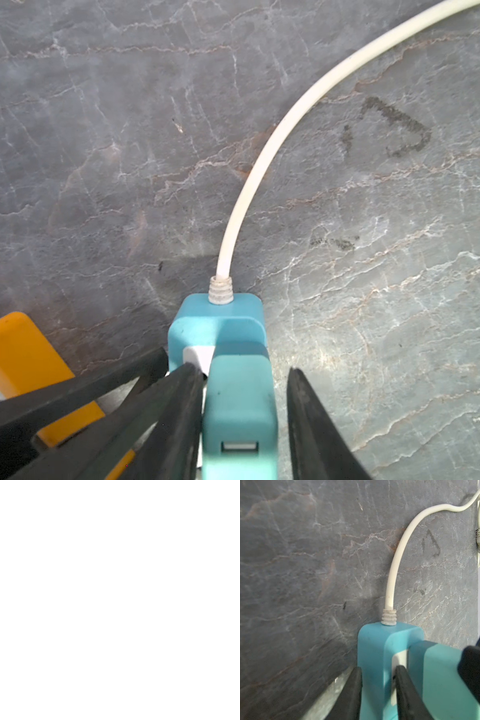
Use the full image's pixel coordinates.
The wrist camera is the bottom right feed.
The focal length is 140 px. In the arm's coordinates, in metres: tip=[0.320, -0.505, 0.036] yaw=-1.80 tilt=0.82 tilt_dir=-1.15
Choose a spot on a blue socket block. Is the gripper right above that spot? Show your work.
Blue socket block: pixel (374, 646)
Where the gripper would land: (374, 675)
Offset right in the image ≈ 0.000 m
Offset up in the image ≈ 0.019 m
Image right, in the arm's axes = (cos(yaw), sin(yaw)) = (cos(-1.80), sin(-1.80)) = (-0.227, -0.974)
Image up, in the arm's axes = (-sin(yaw), cos(yaw)) = (0.974, -0.227)
Move = offset right × image right + offset up × image up = 0.000 × (-0.227, -0.974) + 0.019 × (0.974, -0.227) = (0.019, -0.004) m
Goal = tip + move = (0.320, -0.505) + (0.019, -0.004) = (0.339, -0.509) m
Distance to move = √(0.019² + (-0.004)²) = 0.019 m
Lined up (within 0.02 m)? 0.019 < 0.02, so yes
